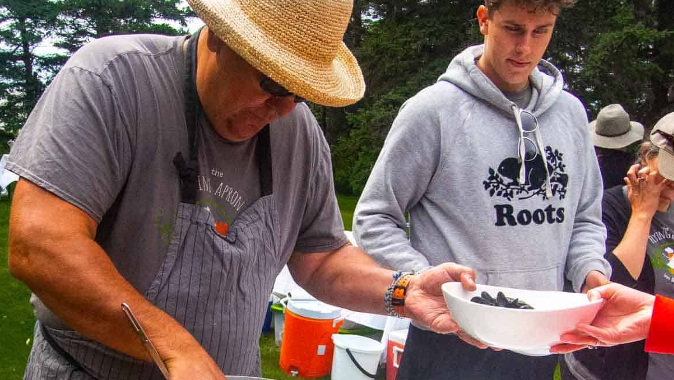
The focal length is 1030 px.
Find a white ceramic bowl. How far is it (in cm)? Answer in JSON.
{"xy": [518, 320], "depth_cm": 196.3}
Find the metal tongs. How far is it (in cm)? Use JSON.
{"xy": [145, 340], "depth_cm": 160.8}
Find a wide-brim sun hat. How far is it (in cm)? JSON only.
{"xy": [283, 19], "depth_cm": 186.3}
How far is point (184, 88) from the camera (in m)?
2.072
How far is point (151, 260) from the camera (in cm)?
205.1
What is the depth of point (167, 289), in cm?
205.0
